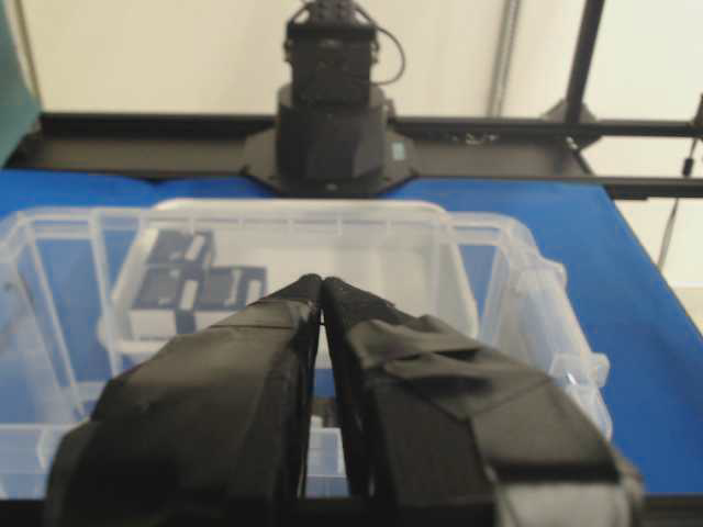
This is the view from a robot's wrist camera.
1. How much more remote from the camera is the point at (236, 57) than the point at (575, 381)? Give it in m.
1.02
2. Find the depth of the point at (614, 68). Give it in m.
1.36
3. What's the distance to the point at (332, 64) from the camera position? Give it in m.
0.62
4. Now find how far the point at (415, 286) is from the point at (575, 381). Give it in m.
0.13
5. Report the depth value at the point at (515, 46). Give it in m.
1.33
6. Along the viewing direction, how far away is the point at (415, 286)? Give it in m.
0.43
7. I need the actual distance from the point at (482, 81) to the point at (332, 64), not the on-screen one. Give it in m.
0.83
